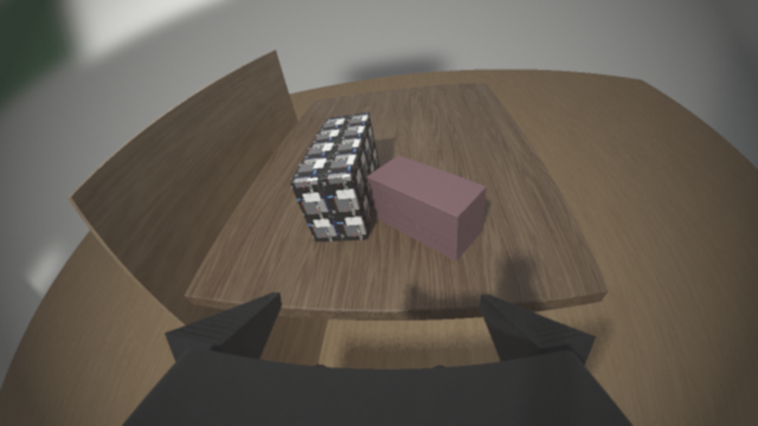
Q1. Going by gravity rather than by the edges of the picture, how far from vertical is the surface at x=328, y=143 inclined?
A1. 90 deg

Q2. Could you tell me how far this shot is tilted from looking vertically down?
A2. 50 deg

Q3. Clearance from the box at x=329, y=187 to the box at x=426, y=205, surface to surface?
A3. 0.009 meters

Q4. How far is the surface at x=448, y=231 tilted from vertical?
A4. 0 deg

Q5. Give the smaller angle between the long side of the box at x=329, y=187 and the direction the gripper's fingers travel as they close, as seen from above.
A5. 86 deg

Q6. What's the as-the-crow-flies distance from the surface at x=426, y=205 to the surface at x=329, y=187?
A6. 0.131 meters

